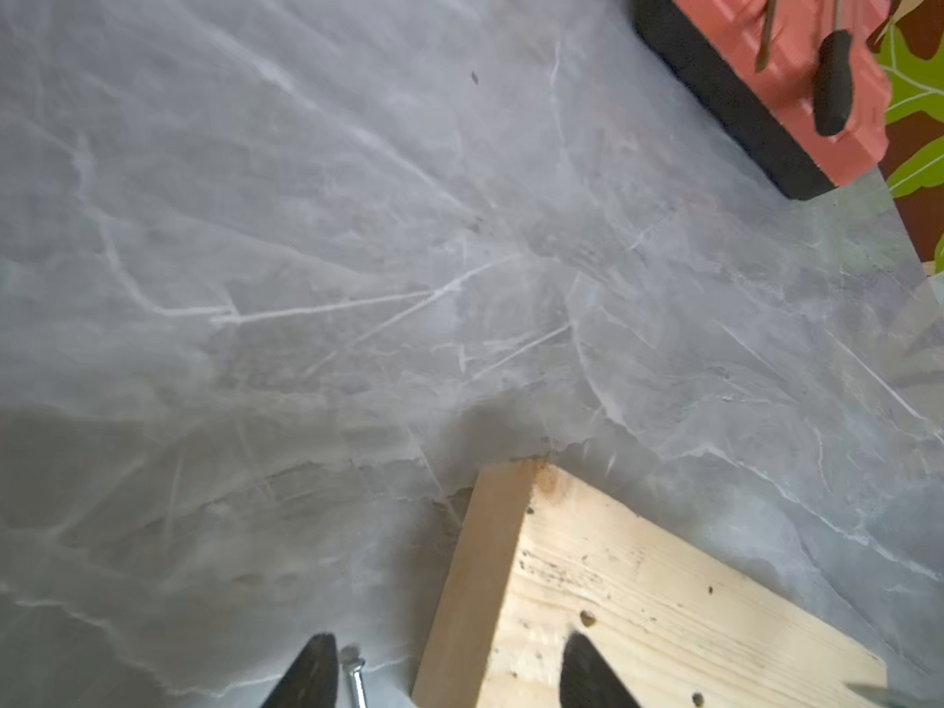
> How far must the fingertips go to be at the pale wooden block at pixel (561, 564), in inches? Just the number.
2.4
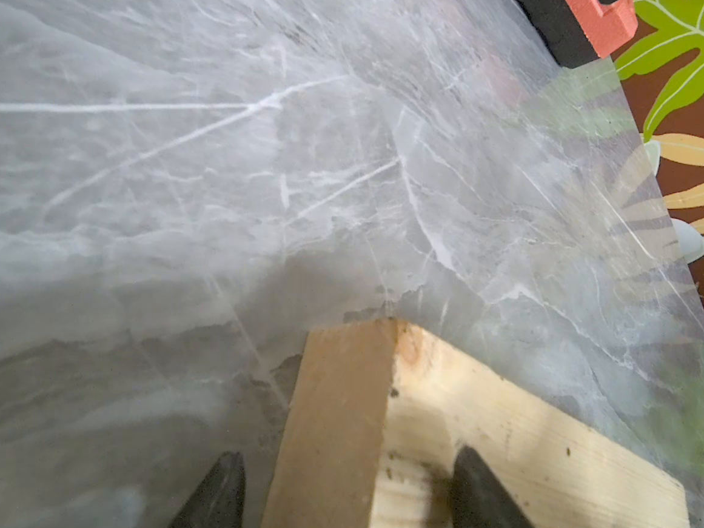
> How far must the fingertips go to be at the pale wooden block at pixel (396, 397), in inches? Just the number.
0.9
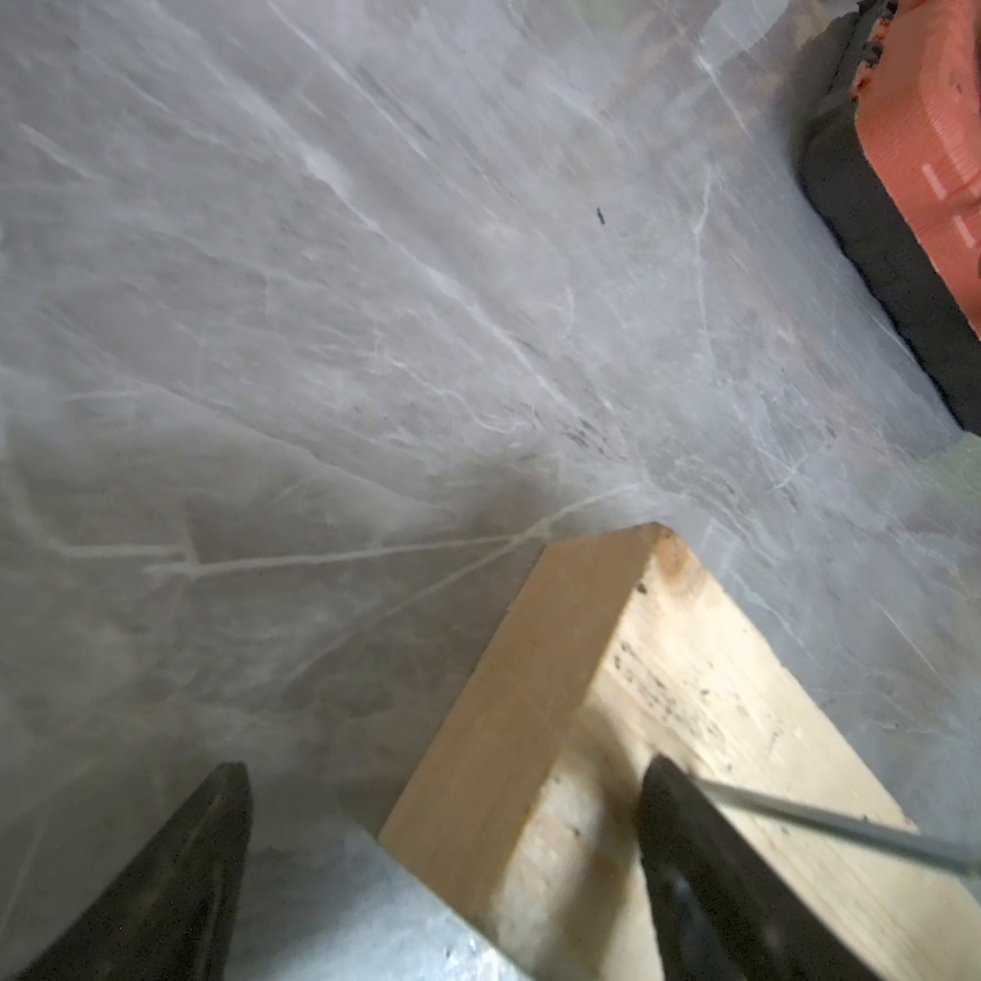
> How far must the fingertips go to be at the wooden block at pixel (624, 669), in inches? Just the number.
1.6
